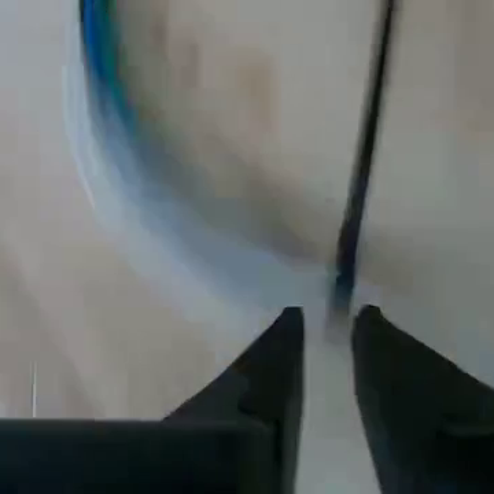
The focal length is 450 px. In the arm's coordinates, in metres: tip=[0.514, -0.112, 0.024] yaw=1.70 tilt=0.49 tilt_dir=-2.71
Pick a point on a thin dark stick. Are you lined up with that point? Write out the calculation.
Thin dark stick: pixel (350, 232)
Going straight down, the gripper lands at: (331, 322)
Error right in the image ≈ 0.007 m
Error up in the image ≈ 0.027 m
Image right, in the arm's axes = (cos(yaw), sin(yaw)) = (cos(1.70), sin(1.70)) = (-0.129, 0.992)
Image up, in the arm's axes = (-sin(yaw), cos(yaw)) = (-0.992, -0.129)
Move = error right × image right + error up × image up = 0.007 × (-0.129, 0.992) + 0.027 × (-0.992, -0.129) = (-0.028, 0.003) m
Goal = tip + move = (0.514, -0.112) + (-0.028, 0.003) = (0.486, -0.109) m
Length of the move = √((-0.028)² + 0.003²) = 0.028 m
Lined up (within 0.02 m)? 0.028 ≥ 0.02, so no
